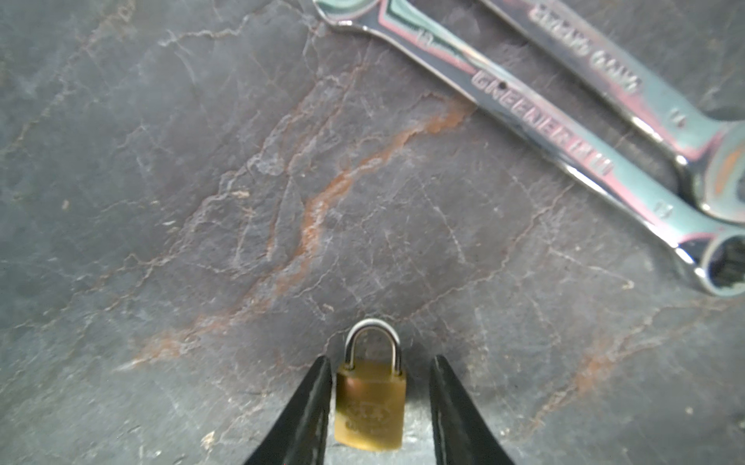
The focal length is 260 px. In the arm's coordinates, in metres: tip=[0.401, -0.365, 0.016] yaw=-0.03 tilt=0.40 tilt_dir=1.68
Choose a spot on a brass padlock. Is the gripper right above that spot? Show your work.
Brass padlock: pixel (371, 383)
Where the gripper would land: (375, 374)
Gap right in the image ≈ -0.001 m
Gap up in the image ≈ -0.001 m
Image right, in the arm's axes = (cos(yaw), sin(yaw)) = (cos(-0.03), sin(-0.03)) = (1.000, -0.030)
Image up, in the arm's axes = (-sin(yaw), cos(yaw)) = (0.030, 1.000)
Move = gap right · image right + gap up · image up = -0.001 · (1.000, -0.030) + (-0.001) · (0.030, 1.000) = (-0.001, -0.001) m
Target = tip + move = (0.401, -0.365) + (-0.001, -0.001) = (0.400, -0.366) m
Distance to move = √((-0.001)² + (-0.001)²) = 0.001 m
Lined up (within 0.02 m)? 0.001 < 0.02, so yes
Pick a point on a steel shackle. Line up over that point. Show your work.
Steel shackle: pixel (371, 323)
Where the gripper would land: (375, 374)
Gap right in the image ≈ -0.001 m
Gap up in the image ≈ 0.015 m
Image right, in the arm's axes = (cos(yaw), sin(yaw)) = (cos(-0.03), sin(-0.03)) = (1.000, -0.030)
Image up, in the arm's axes = (-sin(yaw), cos(yaw)) = (0.030, 1.000)
Move = gap right · image right + gap up · image up = -0.001 · (1.000, -0.030) + 0.015 · (0.030, 1.000) = (-0.001, 0.015) m
Target = tip + move = (0.401, -0.365) + (-0.001, 0.015) = (0.400, -0.350) m
Distance to move = √((-0.001)² + 0.015²) = 0.015 m
Lined up before moving (within 0.02 m)? 0.015 < 0.02, so yes
